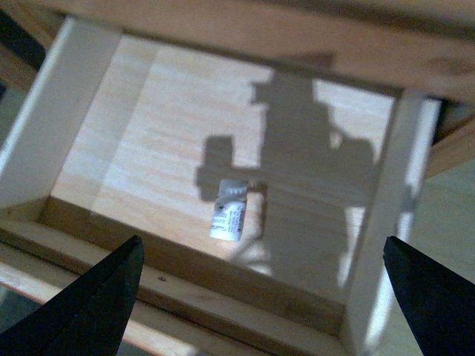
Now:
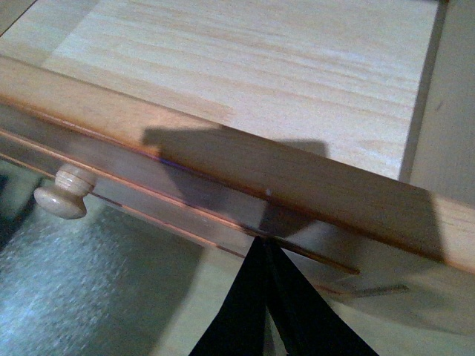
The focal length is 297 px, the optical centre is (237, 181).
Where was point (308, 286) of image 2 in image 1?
on the gripper
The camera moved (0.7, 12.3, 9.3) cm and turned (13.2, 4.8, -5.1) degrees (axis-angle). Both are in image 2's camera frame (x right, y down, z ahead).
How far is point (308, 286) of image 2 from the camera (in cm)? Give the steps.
Match in image 1: it moves with the camera, so can't triangulate
Depth by eye ≈ 7.5 cm
